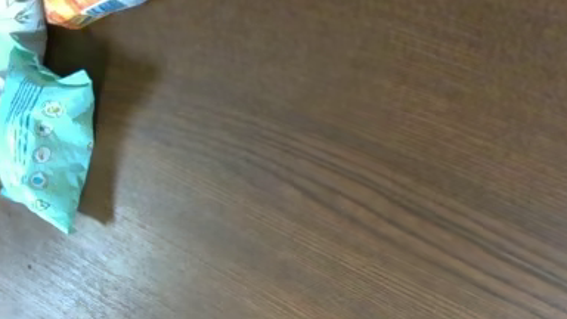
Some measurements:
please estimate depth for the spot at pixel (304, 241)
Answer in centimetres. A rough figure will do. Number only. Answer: 29
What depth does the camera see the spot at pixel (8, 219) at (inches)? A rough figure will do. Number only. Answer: 15
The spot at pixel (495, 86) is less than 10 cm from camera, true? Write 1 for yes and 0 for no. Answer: 0
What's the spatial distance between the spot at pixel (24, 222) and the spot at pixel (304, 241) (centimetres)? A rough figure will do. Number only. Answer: 24
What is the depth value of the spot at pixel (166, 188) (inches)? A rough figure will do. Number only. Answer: 13
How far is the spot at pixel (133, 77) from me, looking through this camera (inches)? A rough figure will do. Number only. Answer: 13
